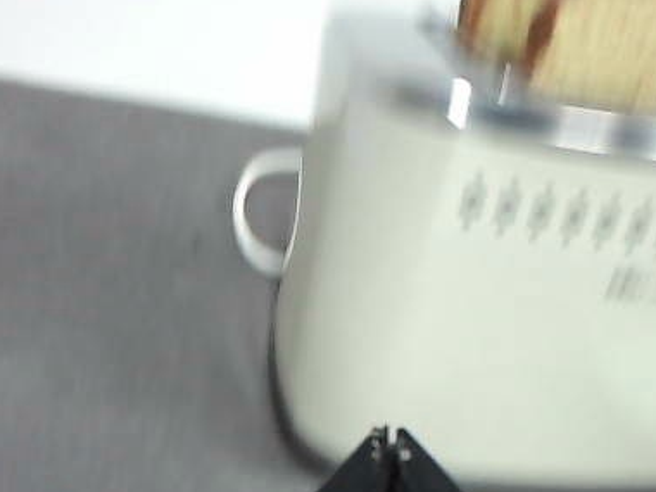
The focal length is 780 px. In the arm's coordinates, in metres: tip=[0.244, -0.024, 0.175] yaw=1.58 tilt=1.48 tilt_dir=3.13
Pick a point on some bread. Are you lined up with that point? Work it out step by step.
Bread: pixel (634, 38)
Where the gripper would land, going straight down: below the picture
Offset right in the picture ≈ 0.089 m
Offset up in the picture ≈ 0.223 m
Picture right, in the arm's axes = (cos(yaw), sin(yaw)) = (cos(1.58), sin(1.58)) = (-0.009, 1.000)
Picture up, in the arm's axes = (-sin(yaw), cos(yaw)) = (-1.000, -0.009)
Move = offset right × picture right + offset up × picture up = 0.089 × (-0.009, 1.000) + 0.223 × (-1.000, -0.009) = (-0.224, 0.087) m
Goal = tip + move = (0.244, -0.024) + (-0.224, 0.087) = (0.020, 0.063) m
Length of the move = √((-0.224)² + 0.087²) = 0.240 m
Lined up (within 0.02 m)? 0.240 ≥ 0.02, so no
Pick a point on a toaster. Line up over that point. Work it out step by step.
Toaster: pixel (565, 313)
Where the gripper would land, going straight down: below the picture
Offset right in the picture ≈ 0.084 m
Offset up in the picture ≈ 0.171 m
Picture right, in the arm's axes = (cos(yaw), sin(yaw)) = (cos(1.58), sin(1.58)) = (-0.009, 1.000)
Picture up, in the arm's axes = (-sin(yaw), cos(yaw)) = (-1.000, -0.009)
Move = offset right × picture right + offset up × picture up = 0.084 × (-0.009, 1.000) + 0.171 × (-1.000, -0.009) = (-0.172, 0.082) m
Goal = tip + move = (0.244, -0.024) + (-0.172, 0.082) = (0.072, 0.058) m
Length of the move = √((-0.172)² + 0.082²) = 0.191 m
Already lined up (within 0.02 m)? 0.191 ≥ 0.02, so no
